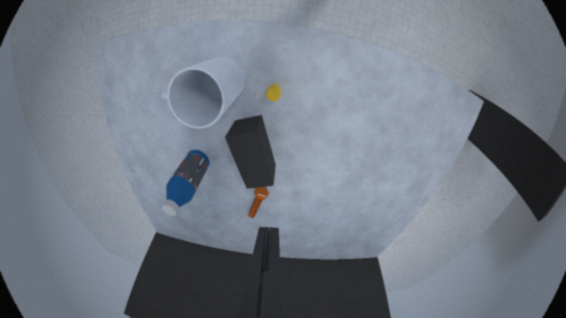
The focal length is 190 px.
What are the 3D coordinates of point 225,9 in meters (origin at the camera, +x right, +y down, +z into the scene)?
(-0.272, -0.716, 0.676)

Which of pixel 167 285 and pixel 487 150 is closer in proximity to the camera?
pixel 167 285

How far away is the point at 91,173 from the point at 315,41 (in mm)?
2583

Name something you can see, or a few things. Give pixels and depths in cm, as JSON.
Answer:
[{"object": "mug", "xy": [203, 93], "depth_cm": 29.9}, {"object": "bottle", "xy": [185, 181], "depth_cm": 31.5}, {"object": "bolt", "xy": [260, 196], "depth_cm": 42.2}, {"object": "block", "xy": [252, 152], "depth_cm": 30.8}, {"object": "cylinder", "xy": [273, 92], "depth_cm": 28.4}]

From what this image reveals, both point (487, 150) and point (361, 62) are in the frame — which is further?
point (487, 150)

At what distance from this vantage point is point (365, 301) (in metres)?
0.534

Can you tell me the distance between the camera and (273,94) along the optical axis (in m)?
0.286

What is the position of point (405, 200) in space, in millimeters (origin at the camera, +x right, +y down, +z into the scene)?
(362, 122, 469)

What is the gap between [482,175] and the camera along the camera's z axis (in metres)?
1.215

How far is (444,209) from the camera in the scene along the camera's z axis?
1.508 m

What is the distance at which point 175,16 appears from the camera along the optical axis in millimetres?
670

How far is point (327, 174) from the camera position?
41.8 cm

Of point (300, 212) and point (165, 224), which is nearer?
point (300, 212)

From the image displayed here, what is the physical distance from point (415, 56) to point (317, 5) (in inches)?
22.99

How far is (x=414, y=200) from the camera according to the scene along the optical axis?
18.51 inches

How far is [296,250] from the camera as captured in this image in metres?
0.635

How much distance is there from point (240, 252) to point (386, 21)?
1.258m

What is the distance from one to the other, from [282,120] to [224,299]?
2.017 feet
